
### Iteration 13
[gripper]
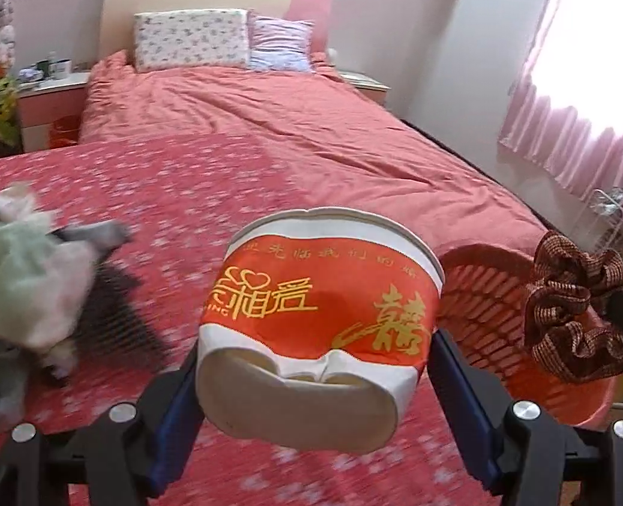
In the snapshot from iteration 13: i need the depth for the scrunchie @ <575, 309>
That's 16.3cm.

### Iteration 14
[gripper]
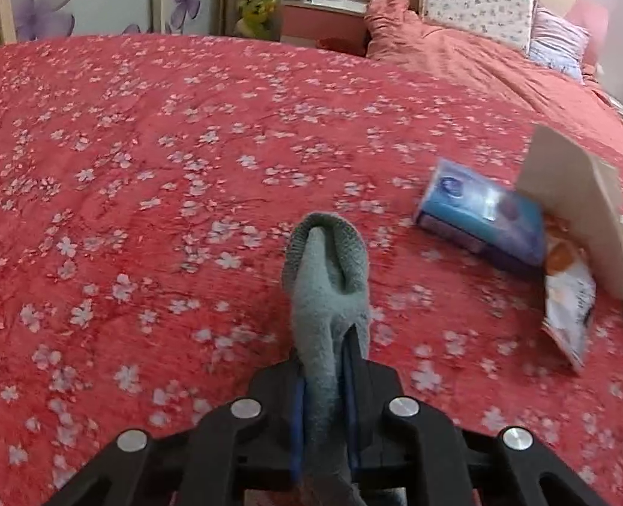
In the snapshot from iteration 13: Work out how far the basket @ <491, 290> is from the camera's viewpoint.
45.2cm from the camera.
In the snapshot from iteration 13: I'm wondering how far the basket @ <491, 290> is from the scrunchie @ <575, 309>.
Best guess: 30.5cm.
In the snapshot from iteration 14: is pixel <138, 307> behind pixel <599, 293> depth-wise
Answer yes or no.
no
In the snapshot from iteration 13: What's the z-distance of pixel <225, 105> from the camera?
Somewhere near 135.4cm.
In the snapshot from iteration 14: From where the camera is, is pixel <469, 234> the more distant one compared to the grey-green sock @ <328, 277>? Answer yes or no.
yes
